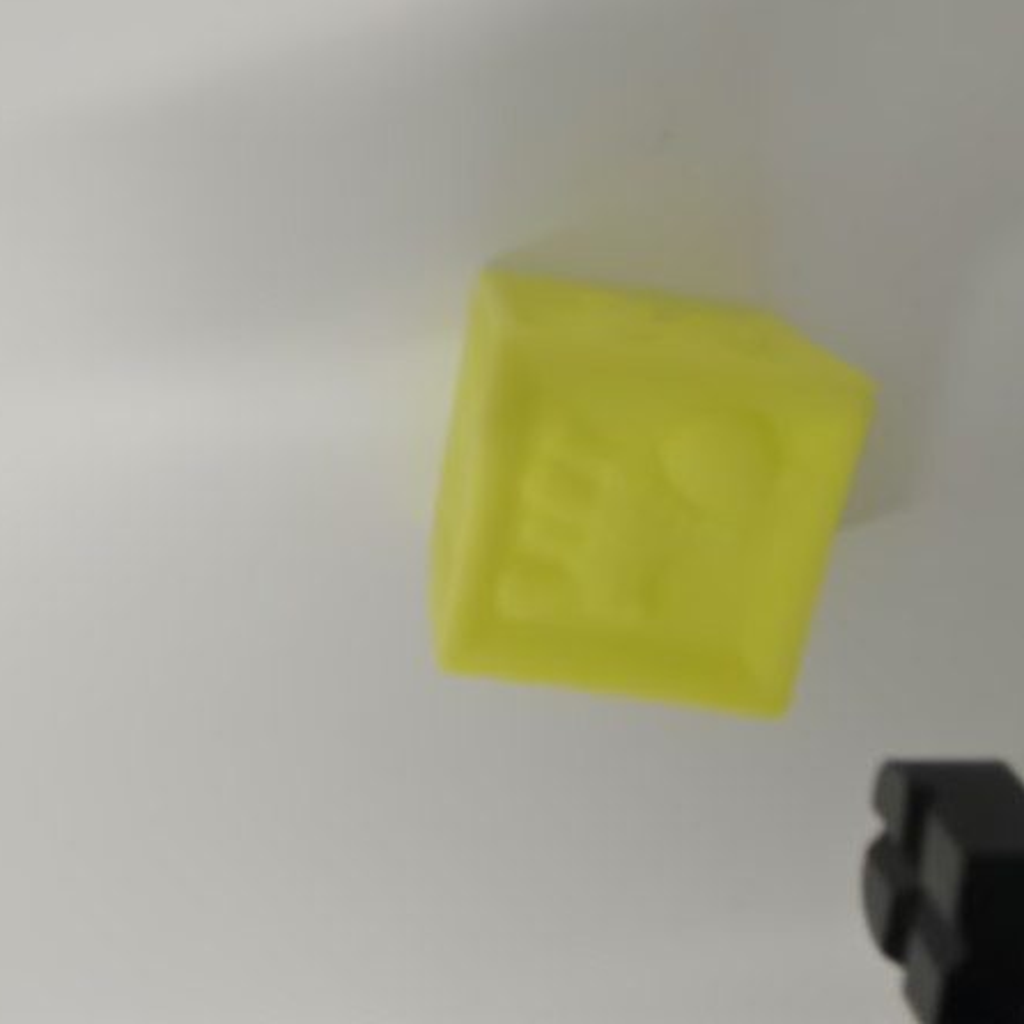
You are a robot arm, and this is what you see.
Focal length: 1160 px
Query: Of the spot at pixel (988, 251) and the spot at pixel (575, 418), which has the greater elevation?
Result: The spot at pixel (575, 418)
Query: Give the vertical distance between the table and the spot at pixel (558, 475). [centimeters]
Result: Approximately 5.2 cm
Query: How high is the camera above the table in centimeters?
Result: Approximately 20.7 cm
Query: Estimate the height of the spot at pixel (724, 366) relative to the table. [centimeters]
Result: Approximately 5.0 cm
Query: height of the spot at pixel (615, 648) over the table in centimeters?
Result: Approximately 5.2 cm
